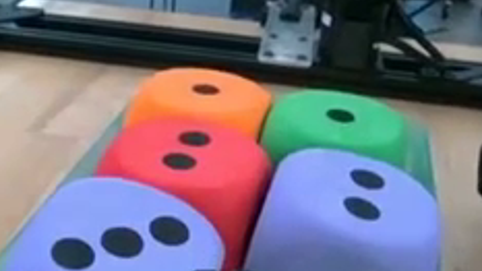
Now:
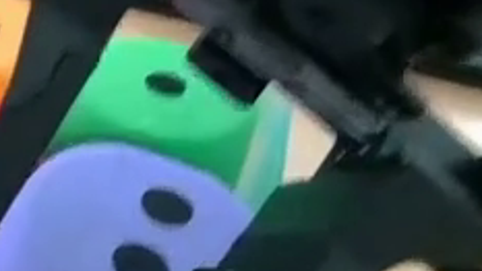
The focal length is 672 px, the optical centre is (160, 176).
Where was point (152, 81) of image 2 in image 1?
[330, 114]
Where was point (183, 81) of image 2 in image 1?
[351, 114]
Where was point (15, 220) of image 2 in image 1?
[278, 187]
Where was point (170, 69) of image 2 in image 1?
[340, 107]
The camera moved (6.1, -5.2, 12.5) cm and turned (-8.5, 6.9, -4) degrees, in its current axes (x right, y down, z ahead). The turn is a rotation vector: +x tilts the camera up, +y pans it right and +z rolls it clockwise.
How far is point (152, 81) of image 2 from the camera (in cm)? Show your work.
Match in image 1: (330, 114)
Lens distortion: small
Corrected for the turn = (330, 114) rotated by (8.5, -6.9, 4) degrees = (256, 23)
Parallax in x = 256 - 152 = 104 px
Pixels from centre = 256 - 160 = 96 px
Depth = (focal length * move right - pixels from centre * move ahead) / parallax = (672 * 6.1 - 96 * 12.5) / 104 = (4099.2 - 1200) / 104 = 2899.2 / 104 = 27.9 cm
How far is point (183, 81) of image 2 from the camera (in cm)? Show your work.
Match in image 1: (351, 114)
Lens distortion: small
Corrected for the turn = (351, 114) rotated by (8.5, -6.9, 4) degrees = (277, 25)
Parallax in x = 277 - 183 = 94 px
Pixels from centre = 277 - 160 = 117 px
Depth = (focal length * move right - pixels from centre * move ahead) / parallax = (672 * 6.1 - 117 * 12.5) / 94 = (4099.2 - 1462.5) / 94 = 2636.7 / 94 = 28.0 cm
